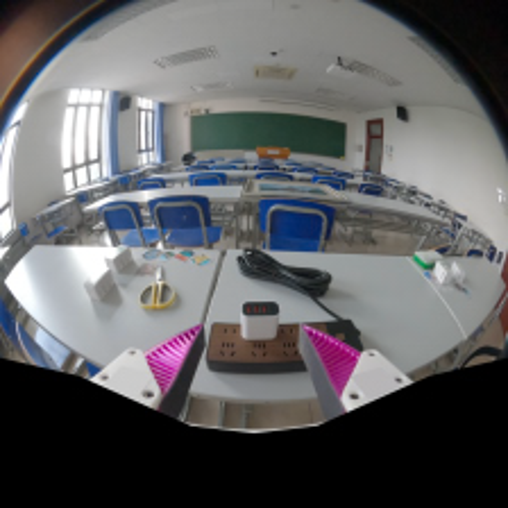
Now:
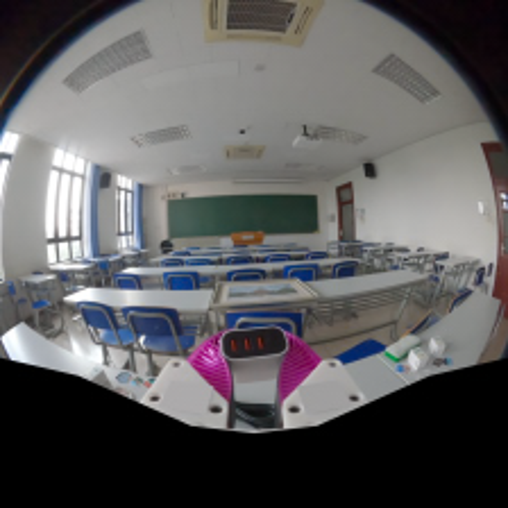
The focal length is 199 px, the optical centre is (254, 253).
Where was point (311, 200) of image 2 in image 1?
[340, 127]
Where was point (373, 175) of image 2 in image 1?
[404, 119]
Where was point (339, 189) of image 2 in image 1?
[369, 122]
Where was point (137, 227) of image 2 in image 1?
[158, 144]
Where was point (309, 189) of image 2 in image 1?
[339, 116]
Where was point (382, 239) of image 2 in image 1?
[406, 180]
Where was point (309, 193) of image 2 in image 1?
[339, 120]
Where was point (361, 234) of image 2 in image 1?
[387, 170]
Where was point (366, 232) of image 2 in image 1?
[392, 169]
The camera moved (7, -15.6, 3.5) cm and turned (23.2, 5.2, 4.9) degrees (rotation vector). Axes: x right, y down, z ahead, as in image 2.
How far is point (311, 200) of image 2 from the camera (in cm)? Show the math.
Same point in image 1: (340, 127)
Lens distortion: too large to triangulate
Depth by eye ≈ 709.8 cm
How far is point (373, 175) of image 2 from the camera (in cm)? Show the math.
Same point in image 1: (404, 119)
Lens distortion: too large to triangulate
Depth by eye ≈ 428.0 cm
